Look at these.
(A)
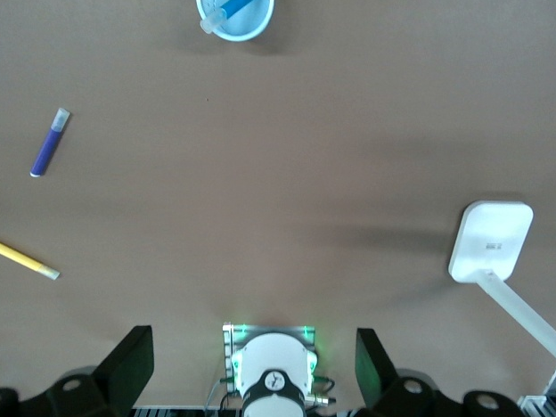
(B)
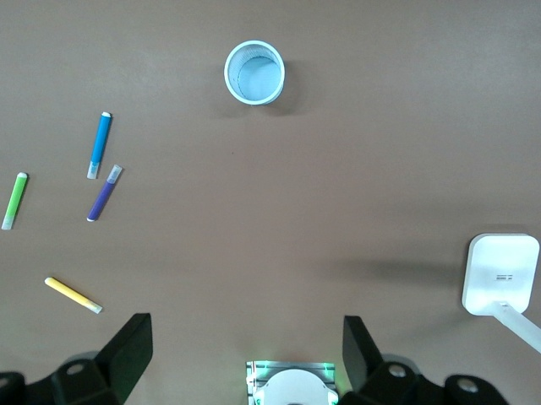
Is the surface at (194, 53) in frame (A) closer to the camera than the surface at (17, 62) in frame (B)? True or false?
true
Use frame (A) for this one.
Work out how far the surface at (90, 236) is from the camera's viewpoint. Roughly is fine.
64 centimeters
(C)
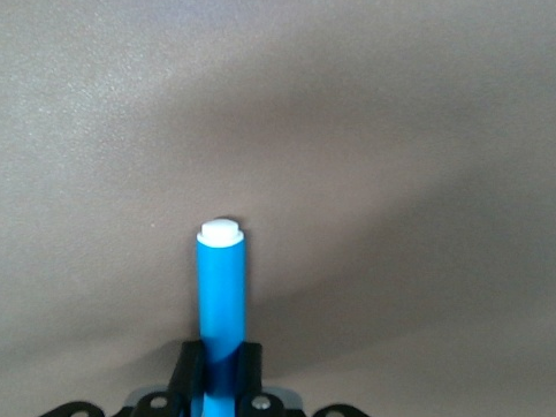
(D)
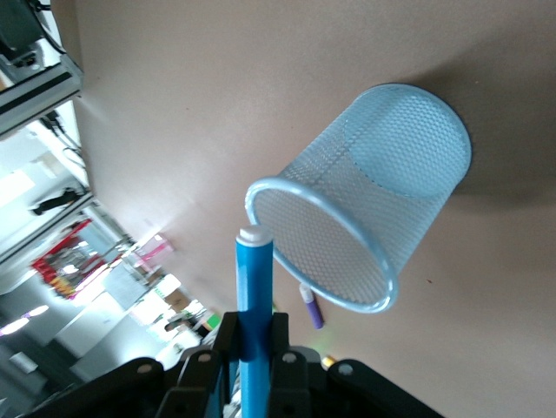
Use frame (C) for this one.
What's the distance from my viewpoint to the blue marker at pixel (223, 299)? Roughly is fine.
15 centimeters
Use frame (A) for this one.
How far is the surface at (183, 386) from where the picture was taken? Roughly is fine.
81 centimeters
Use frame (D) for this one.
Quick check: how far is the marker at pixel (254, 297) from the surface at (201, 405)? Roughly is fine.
5 centimeters
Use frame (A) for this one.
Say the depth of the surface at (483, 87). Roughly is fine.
53 centimeters
